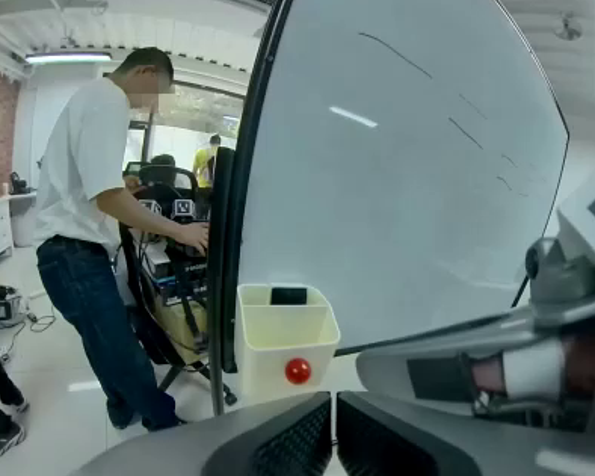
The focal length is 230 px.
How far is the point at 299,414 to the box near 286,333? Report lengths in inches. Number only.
10
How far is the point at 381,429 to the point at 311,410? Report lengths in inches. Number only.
1
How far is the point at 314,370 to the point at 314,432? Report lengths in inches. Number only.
9
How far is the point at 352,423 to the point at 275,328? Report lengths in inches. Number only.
10
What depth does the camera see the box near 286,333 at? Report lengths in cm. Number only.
31
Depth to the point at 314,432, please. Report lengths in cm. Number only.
7
